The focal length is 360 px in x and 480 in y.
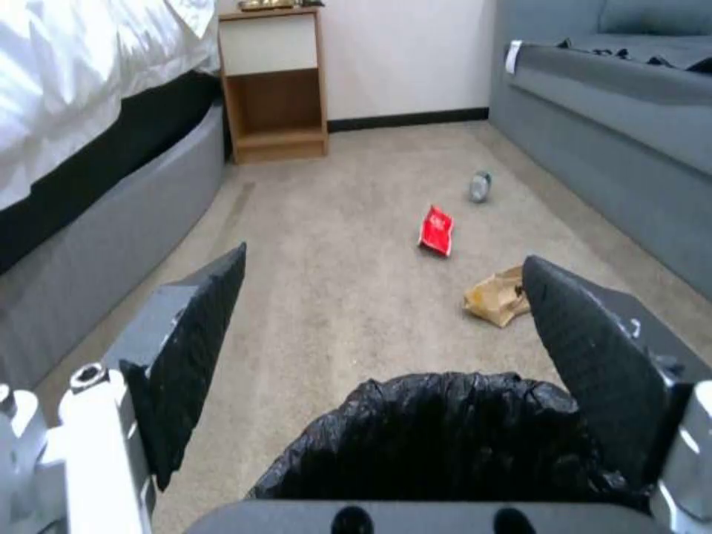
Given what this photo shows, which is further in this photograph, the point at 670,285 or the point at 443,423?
the point at 670,285

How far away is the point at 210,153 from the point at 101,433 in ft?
4.197

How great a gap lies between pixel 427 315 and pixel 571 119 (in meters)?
0.750

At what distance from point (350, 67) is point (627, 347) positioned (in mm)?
1825

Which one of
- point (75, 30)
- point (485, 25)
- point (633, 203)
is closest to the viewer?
point (75, 30)

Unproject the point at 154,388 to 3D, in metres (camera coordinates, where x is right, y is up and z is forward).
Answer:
(-0.047, -0.021, 0.084)

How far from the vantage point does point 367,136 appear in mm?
1760

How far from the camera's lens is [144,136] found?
94.0 centimetres

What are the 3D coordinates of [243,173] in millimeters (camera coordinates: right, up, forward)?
(-451, 280, 1453)

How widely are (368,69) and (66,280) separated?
143.6cm

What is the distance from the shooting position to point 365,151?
158.4cm

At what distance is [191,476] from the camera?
0.511m

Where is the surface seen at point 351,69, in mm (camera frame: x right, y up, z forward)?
(-18, 719, 1751)

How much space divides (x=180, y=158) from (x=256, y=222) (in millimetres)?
250

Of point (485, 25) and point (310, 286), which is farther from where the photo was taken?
point (485, 25)

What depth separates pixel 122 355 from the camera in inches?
3.41

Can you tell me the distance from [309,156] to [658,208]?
47.07 inches

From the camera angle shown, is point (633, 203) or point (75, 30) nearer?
point (75, 30)

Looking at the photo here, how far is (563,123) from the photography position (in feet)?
3.763

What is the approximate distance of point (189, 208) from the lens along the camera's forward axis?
1.076m

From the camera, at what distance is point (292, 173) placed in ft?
4.676

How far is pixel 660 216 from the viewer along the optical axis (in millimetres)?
810

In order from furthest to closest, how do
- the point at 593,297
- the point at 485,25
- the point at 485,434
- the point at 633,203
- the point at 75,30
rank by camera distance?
the point at 485,25 → the point at 633,203 → the point at 75,30 → the point at 485,434 → the point at 593,297
